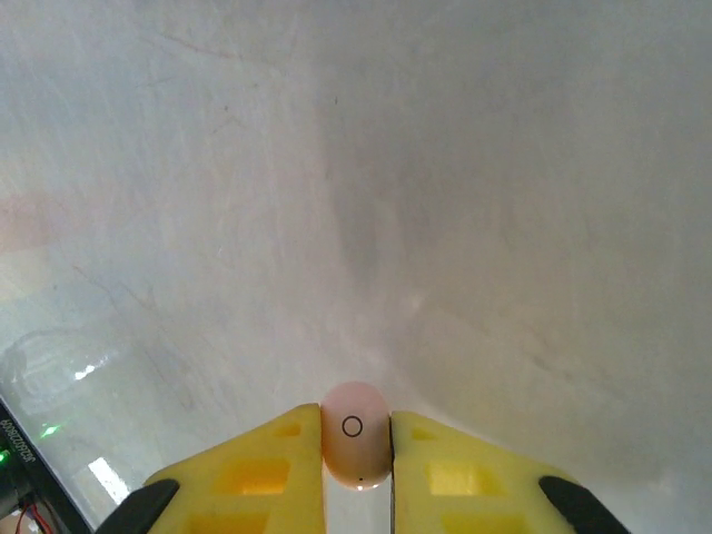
closer to viewer the held pink earbud at (356, 435) vs the surface at (258, 315): the held pink earbud at (356, 435)
the surface at (339, 150) range from camera: 95 millimeters
the surface at (649, 297) compared to the surface at (418, 294), nearer: the surface at (649, 297)
the surface at (327, 344) compared to the surface at (149, 302), nearer: the surface at (327, 344)
the surface at (322, 374) depth from viewpoint: 120 millimeters
